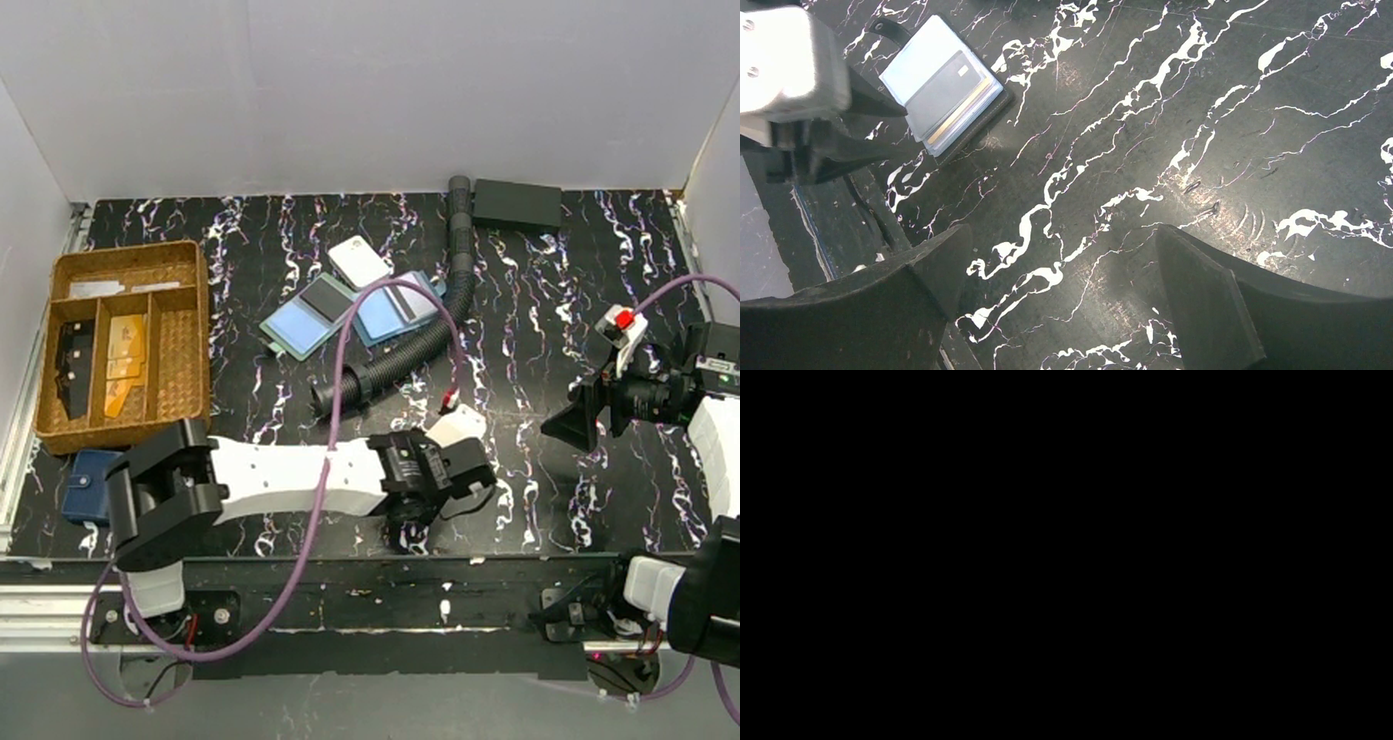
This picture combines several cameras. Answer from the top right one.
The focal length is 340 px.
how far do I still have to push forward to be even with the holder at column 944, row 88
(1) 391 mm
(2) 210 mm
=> 2
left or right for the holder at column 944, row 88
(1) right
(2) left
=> 2
